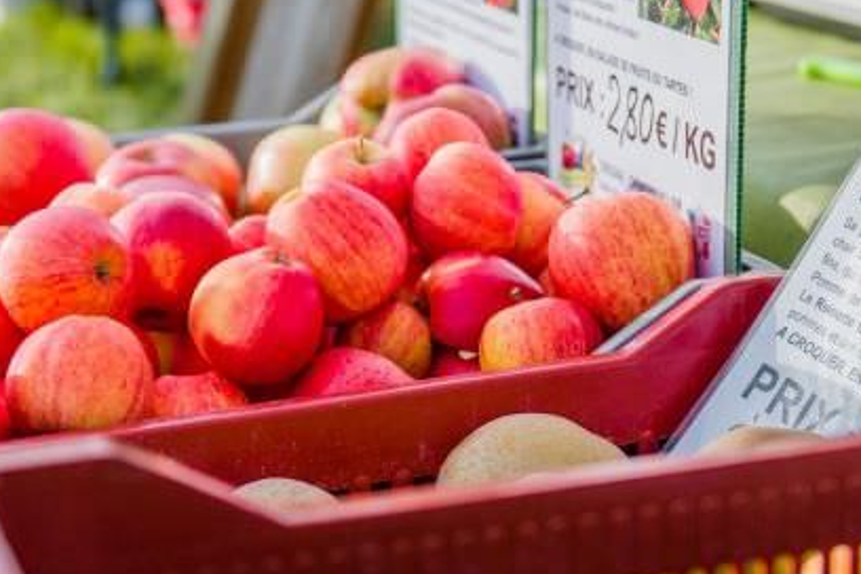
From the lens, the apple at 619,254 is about 1.37 m away.
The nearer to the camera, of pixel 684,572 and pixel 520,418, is pixel 684,572.
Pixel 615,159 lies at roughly 1.49 m from the camera.
